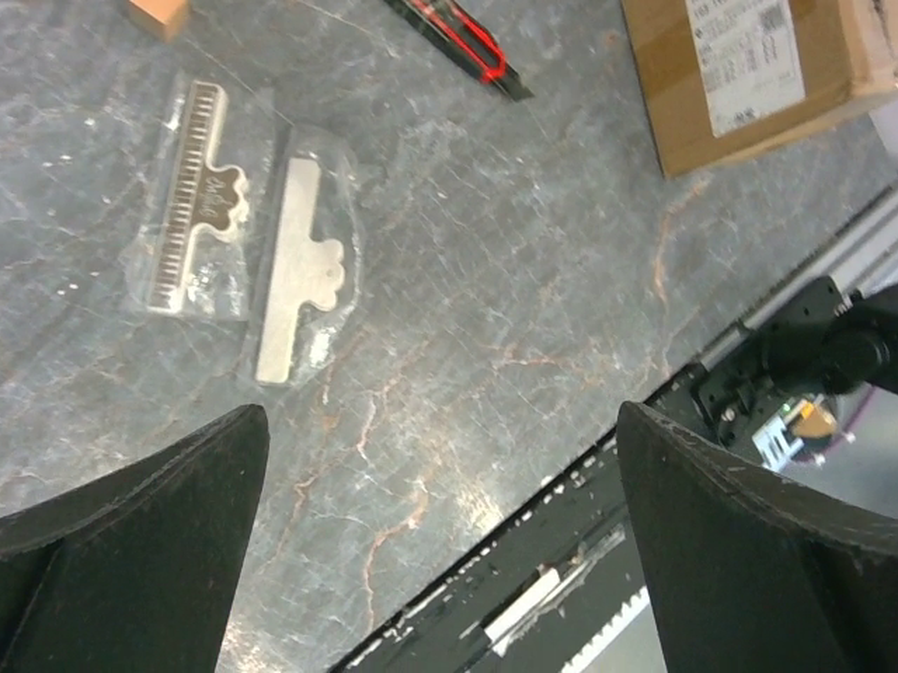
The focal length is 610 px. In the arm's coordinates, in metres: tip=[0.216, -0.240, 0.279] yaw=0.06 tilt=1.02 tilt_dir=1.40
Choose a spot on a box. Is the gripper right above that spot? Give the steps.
Box: pixel (762, 69)
Where the gripper would land: (301, 403)
Gap right in the image ~ 0.290 m
Gap up in the image ~ 0.223 m
Image right, in the arm's axes = (cos(yaw), sin(yaw)) = (cos(0.06), sin(0.06)) = (0.998, 0.060)
Image up, in the arm's axes = (-sin(yaw), cos(yaw)) = (-0.060, 0.998)
Move = gap right * image right + gap up * image up = 0.290 * (0.998, 0.060) + 0.223 * (-0.060, 0.998) = (0.276, 0.240) m
Target = tip + move = (0.216, -0.240) + (0.276, 0.240) = (0.492, 0.000) m
Length of the move = sqrt(0.276**2 + 0.240**2) = 0.366 m
Lined up (within 0.02 m)? 0.366 >= 0.02, so no
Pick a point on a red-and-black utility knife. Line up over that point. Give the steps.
Red-and-black utility knife: pixel (476, 49)
Where the gripper would land: (301, 403)
Gap right in the image ~ 0.120 m
Gap up in the image ~ 0.255 m
Image right, in the arm's axes = (cos(yaw), sin(yaw)) = (cos(0.06), sin(0.06)) = (0.998, 0.060)
Image up, in the arm's axes = (-sin(yaw), cos(yaw)) = (-0.060, 0.998)
Move = gap right * image right + gap up * image up = 0.120 * (0.998, 0.060) + 0.255 * (-0.060, 0.998) = (0.104, 0.262) m
Target = tip + move = (0.216, -0.240) + (0.104, 0.262) = (0.320, 0.022) m
Length of the move = sqrt(0.104**2 + 0.262**2) = 0.282 m
Lined up before moving (within 0.02 m)? 0.282 >= 0.02, so no
